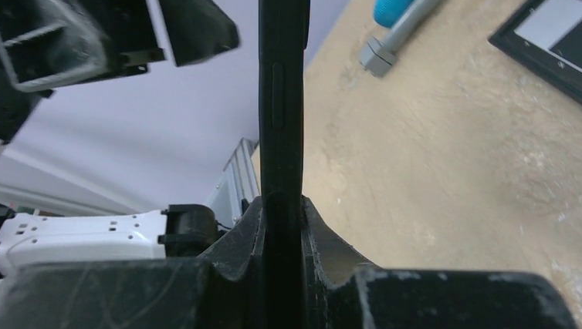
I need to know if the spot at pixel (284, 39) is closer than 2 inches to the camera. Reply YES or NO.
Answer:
NO.
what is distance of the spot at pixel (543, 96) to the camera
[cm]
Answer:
Depth: 25.3 centimetres.
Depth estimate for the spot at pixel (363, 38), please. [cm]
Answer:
The depth is 48.7 centimetres.
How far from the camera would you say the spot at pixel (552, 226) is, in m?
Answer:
That's 0.222 metres.
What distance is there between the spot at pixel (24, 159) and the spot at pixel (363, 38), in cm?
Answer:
approx 75.2 centimetres
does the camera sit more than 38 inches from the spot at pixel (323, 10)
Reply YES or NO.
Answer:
NO.
